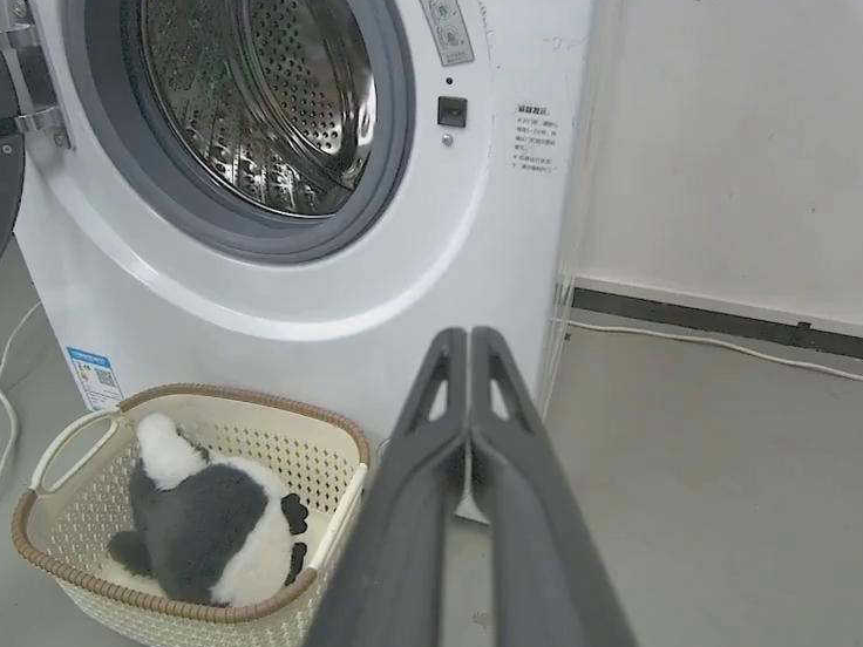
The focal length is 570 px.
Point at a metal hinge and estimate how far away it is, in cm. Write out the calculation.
Position in the image: (18, 39)
Edge pixels: (5, 4), (42, 134)
Size in the image = sqrt((42 - 5)^2 + (134 - 4)^2) = 135 px
Physical size ≈ 11.6 cm
Distance = focal length * physical size / size in the image = 570 * 11.6 / 135 = 49.0 cm
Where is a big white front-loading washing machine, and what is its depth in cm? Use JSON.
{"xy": [273, 77], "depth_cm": 70.0}
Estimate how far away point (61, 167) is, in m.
0.585
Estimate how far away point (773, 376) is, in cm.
93.9
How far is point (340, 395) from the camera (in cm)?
61.1
